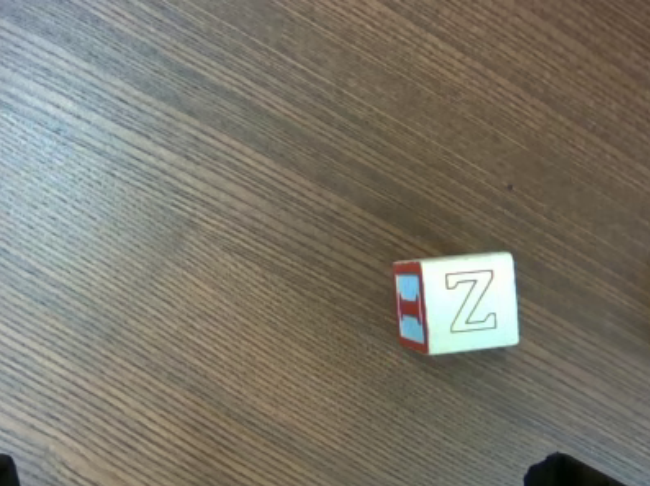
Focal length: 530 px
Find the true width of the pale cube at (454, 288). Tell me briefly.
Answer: The pale cube at (454, 288): about 3.8 cm.
